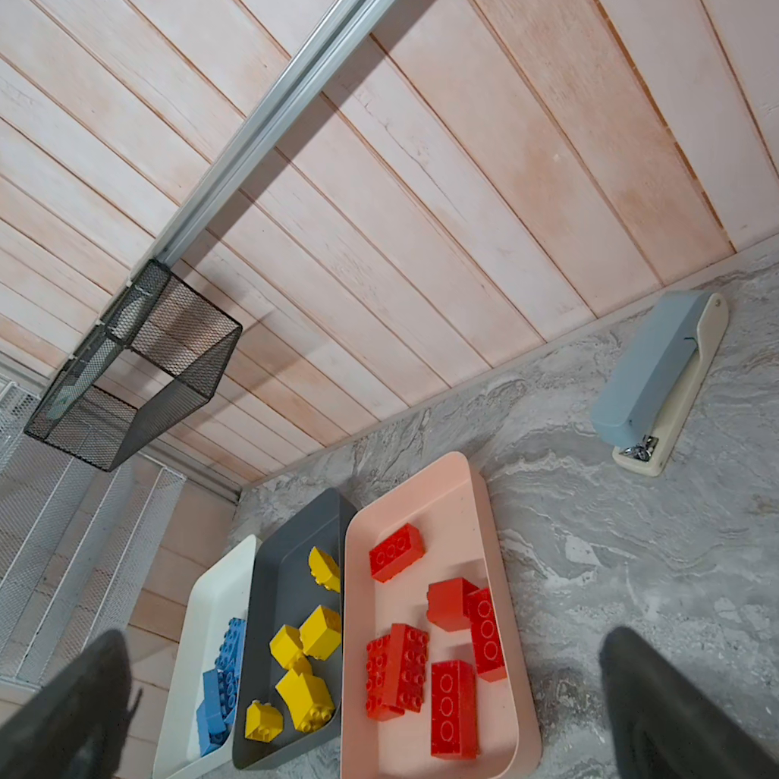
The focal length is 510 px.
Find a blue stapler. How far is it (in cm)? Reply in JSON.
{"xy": [639, 411], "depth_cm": 39.1}
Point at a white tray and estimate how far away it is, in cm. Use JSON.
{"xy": [219, 592], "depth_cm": 85.1}
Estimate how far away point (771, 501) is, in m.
0.347
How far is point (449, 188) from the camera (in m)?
0.506
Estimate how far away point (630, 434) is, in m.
0.391
